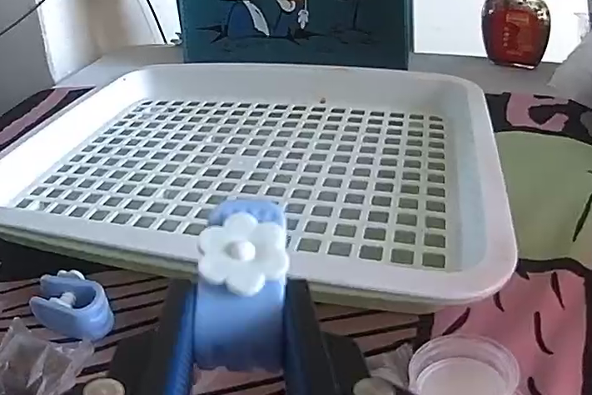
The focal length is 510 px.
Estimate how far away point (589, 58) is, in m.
0.364
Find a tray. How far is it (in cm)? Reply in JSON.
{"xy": [380, 164], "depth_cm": 31.8}
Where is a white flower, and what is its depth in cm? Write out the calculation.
Position in the image: (242, 251)
Edge pixels: (201, 254), (286, 254)
Size in pixels = 286 - 201 = 85 px
Physical size ≈ 2.0 cm
Depth = focal length · physical size / size in pixels = 510 · 2.0 / 85 = 12.0 cm
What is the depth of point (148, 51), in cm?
66.6
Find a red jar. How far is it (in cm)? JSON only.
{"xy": [515, 17], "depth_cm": 48.0}
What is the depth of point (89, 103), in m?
0.410
